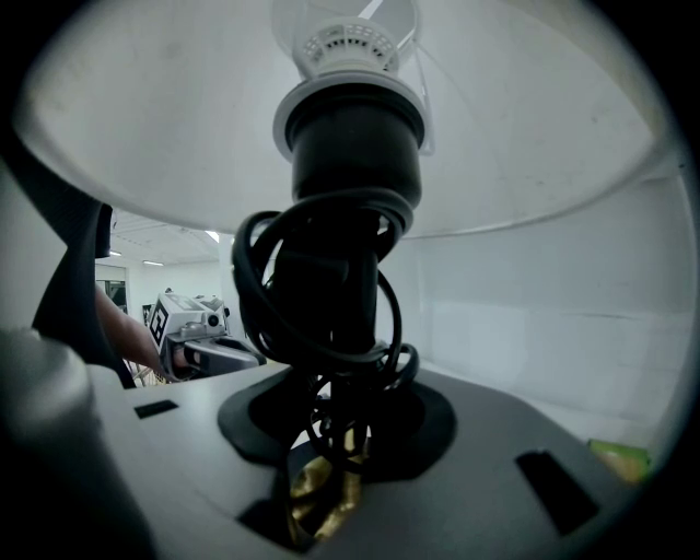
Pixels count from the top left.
The nearer to the camera, of point (501, 265) and point (475, 280), is point (501, 265).
In camera coordinates, point (413, 319) has a depth of 20.6 in.
The distance from the camera to point (415, 299) is 20.8 in.
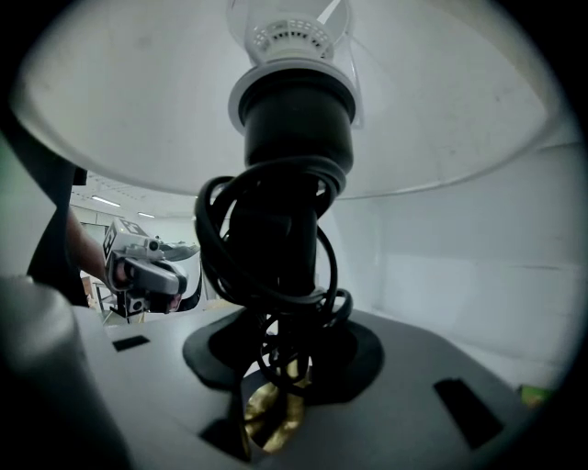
In camera coordinates, point (368, 290) has a depth of 18.1 in.
The distance from the camera to point (393, 206) is 16.0 in.
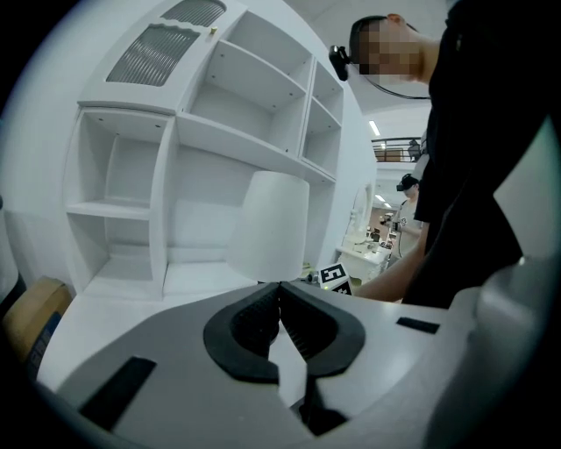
In camera coordinates, the shade @ (273, 224) has a depth of 8.2 in.
The distance from the camera to point (260, 210) is 8.3 in.
